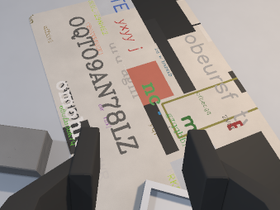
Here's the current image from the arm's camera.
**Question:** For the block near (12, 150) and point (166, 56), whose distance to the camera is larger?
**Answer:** point (166, 56)

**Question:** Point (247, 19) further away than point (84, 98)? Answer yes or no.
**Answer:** yes

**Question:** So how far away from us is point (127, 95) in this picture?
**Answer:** 36.6 cm

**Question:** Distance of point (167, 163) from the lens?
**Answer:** 33.3 cm

